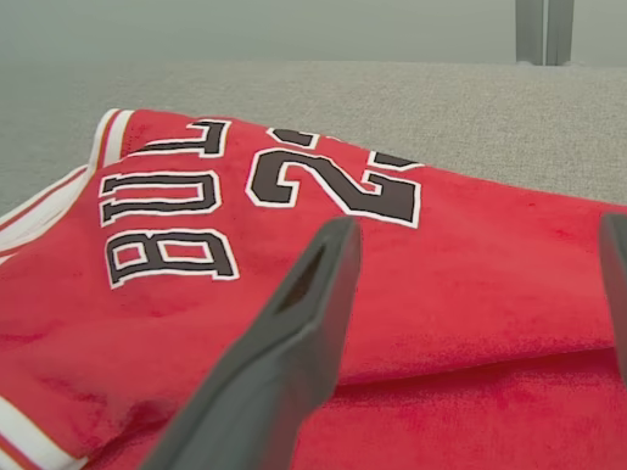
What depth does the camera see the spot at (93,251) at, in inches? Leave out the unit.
12.4
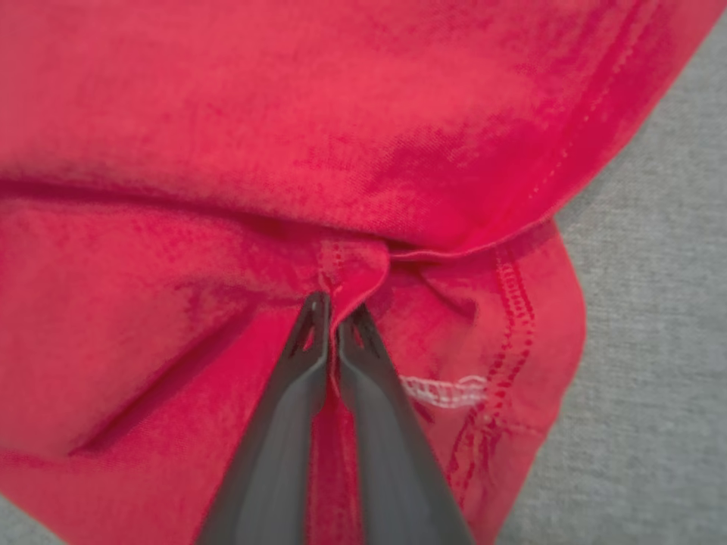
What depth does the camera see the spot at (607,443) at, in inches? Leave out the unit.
3.8
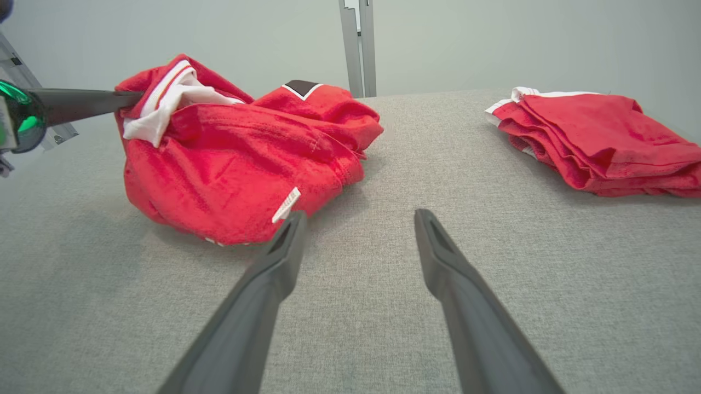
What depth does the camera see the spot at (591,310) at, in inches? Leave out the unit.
6.8
